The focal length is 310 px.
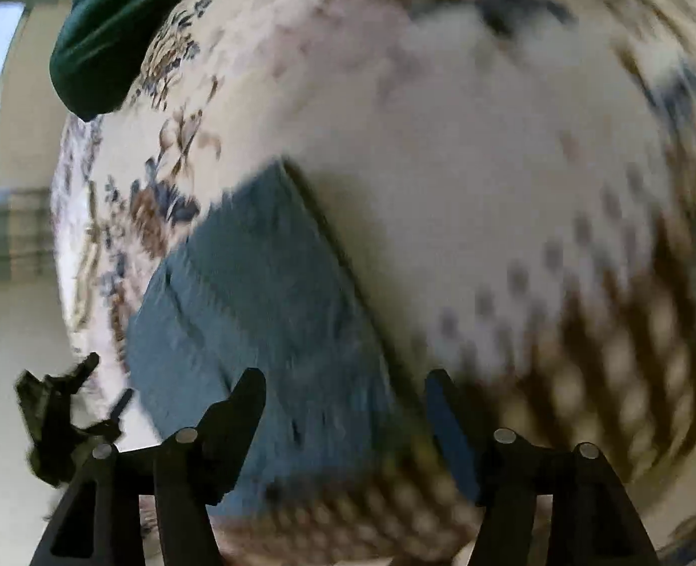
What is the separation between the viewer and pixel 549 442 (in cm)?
12.8

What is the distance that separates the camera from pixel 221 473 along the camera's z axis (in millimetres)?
67

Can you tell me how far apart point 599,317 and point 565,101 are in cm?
11.3

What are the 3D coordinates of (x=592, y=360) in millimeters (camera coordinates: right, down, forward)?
(125, 38, 117)

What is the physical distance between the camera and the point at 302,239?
0.194 metres

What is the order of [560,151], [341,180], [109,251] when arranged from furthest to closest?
[109,251]
[341,180]
[560,151]

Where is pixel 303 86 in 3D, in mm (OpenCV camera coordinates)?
(-32, -145, 192)

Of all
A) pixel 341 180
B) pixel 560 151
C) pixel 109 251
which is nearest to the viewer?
pixel 560 151

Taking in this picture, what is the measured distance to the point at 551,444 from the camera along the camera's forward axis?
0.127 metres

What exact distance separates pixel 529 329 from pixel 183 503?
0.157 meters

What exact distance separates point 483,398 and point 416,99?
0.569 ft

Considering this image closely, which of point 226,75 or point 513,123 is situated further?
point 226,75

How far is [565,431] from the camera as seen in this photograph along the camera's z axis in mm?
124

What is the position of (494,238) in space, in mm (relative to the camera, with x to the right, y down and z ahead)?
(74, -23, 142)

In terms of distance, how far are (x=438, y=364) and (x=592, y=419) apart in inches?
3.91

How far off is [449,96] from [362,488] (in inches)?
10.46

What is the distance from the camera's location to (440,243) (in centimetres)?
15.7

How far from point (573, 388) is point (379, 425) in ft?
0.389

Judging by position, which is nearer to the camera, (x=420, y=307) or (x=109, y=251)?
(x=420, y=307)

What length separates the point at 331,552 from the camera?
0.719ft

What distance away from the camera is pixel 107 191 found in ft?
1.400

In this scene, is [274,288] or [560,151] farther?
[274,288]

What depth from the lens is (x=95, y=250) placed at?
1.531ft
